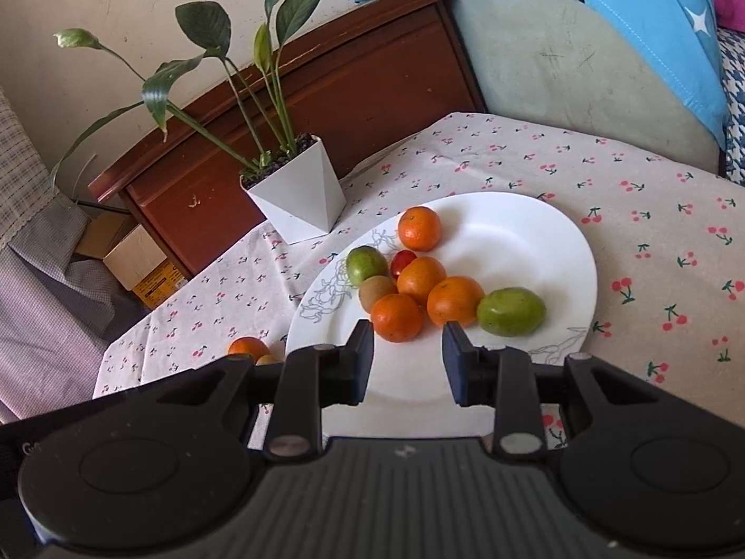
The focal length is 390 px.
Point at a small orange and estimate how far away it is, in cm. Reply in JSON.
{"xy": [396, 317], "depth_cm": 22.3}
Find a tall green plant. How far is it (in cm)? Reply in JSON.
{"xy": [205, 23], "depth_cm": 34.3}
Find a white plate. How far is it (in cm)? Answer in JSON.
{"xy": [499, 238], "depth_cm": 26.9}
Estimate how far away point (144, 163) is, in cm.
35.5
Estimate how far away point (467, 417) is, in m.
0.171
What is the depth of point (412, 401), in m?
0.197
